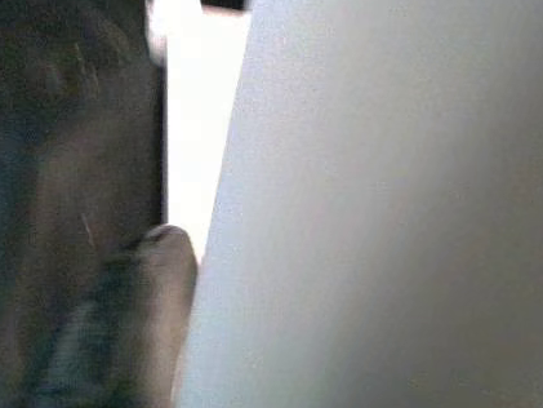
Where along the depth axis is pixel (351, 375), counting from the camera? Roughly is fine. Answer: 7 centimetres.
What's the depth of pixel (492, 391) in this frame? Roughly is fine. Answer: 7 centimetres.
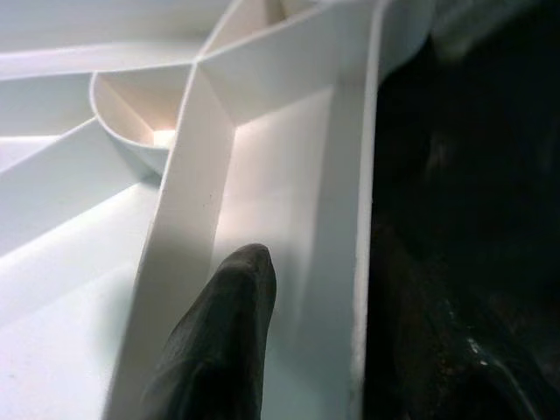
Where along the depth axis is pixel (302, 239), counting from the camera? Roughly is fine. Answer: 14 centimetres.
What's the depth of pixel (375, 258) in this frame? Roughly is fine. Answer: 8 centimetres.
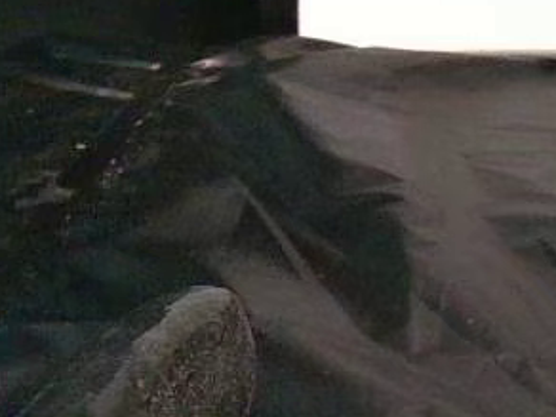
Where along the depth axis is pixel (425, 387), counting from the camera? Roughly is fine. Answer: 22 centimetres.
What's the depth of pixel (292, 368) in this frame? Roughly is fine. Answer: 22 centimetres.
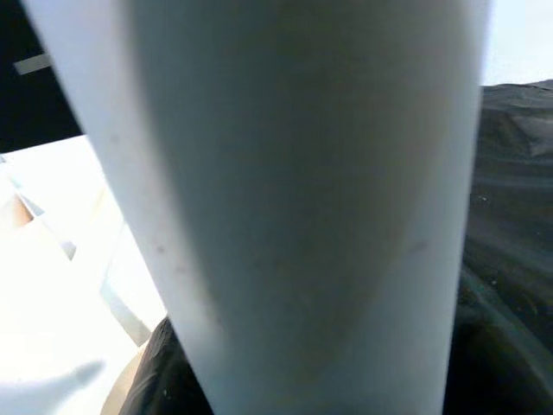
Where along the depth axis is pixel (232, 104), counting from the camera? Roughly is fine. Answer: 4 centimetres.
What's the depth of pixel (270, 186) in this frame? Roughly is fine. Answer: 4 centimetres.
